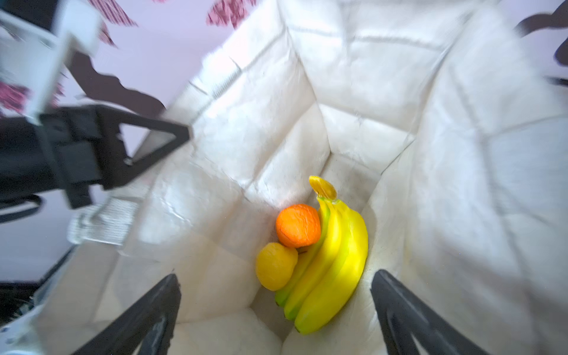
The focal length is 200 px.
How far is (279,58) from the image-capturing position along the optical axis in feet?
0.660

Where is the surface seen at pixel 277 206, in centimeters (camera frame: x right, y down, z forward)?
(0.2, 5.9, 32.9)

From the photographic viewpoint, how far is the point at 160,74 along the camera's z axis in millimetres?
476

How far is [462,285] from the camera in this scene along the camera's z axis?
11.9cm

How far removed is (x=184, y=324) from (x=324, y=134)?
30.8 centimetres

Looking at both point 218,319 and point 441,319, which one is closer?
point 441,319

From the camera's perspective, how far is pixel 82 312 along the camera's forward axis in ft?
0.481

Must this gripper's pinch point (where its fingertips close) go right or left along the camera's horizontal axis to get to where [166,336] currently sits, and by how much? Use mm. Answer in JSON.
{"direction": "left", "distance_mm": 44}

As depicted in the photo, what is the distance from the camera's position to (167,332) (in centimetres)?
8.4

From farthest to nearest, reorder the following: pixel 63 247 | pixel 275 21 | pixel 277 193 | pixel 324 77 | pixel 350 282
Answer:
1. pixel 63 247
2. pixel 277 193
3. pixel 350 282
4. pixel 324 77
5. pixel 275 21

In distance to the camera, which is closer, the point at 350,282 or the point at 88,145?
the point at 88,145

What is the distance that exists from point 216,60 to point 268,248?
232mm

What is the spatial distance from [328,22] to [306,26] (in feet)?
0.073

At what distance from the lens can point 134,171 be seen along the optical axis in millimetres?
185

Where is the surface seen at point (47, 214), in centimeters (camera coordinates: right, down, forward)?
(-52.0, 9.8, 45.4)

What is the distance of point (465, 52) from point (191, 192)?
252 millimetres

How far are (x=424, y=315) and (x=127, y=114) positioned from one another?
0.734 ft

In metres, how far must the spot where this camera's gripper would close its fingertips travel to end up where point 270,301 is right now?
0.244

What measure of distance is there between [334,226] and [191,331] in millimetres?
215

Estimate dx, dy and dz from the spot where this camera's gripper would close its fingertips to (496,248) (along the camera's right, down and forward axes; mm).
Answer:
(116, -11, 9)

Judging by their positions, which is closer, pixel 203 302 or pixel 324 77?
pixel 324 77

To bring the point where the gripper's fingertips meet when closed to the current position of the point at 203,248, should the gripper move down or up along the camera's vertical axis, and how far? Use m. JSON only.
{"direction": "down", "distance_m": 0.039}

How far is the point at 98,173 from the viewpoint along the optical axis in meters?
0.155

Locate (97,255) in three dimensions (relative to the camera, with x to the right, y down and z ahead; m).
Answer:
(-0.144, 0.066, 0.161)

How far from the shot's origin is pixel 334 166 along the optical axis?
390 mm

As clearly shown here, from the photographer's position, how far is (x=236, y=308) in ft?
0.931

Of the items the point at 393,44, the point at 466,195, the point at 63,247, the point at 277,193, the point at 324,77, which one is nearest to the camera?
the point at 466,195
